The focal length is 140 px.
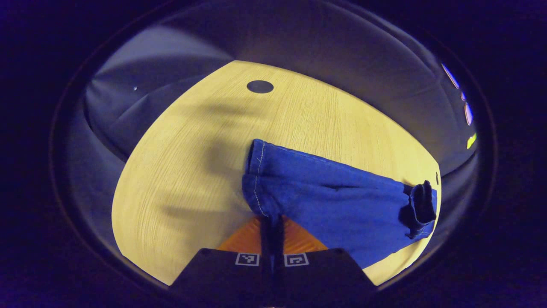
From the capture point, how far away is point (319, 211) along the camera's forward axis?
135 millimetres

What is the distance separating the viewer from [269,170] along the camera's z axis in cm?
15.0

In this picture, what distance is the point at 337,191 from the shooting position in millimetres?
146

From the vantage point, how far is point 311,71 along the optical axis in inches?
9.61

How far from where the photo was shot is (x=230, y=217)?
0.406 feet

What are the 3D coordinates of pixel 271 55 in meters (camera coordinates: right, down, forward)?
(-0.002, -0.257, 0.227)

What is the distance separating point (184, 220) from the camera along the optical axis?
11.2 centimetres

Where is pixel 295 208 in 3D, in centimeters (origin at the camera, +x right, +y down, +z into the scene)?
(2.4, 6.2, 13.2)

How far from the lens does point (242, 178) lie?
0.479 feet

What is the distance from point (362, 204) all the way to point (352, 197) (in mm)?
23

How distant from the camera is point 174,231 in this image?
103 mm

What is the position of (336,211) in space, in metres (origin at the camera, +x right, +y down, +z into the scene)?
(0.076, 0.073, 0.137)

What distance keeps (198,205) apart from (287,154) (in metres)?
0.122

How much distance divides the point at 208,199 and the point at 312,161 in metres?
0.131

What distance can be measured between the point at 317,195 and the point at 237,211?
0.089 meters

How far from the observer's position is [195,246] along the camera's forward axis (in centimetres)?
10.0

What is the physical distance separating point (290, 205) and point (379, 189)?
0.483 feet

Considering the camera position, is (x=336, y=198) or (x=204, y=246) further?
(x=336, y=198)

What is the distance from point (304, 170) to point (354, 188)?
76 millimetres
